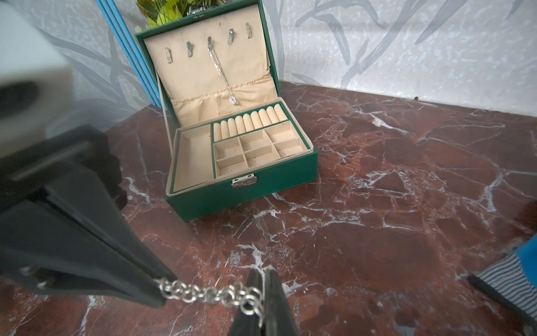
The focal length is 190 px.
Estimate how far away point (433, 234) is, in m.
0.23
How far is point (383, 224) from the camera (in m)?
0.25
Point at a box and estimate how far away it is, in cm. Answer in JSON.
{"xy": [235, 163], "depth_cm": 30.9}
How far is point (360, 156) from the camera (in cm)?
33.2
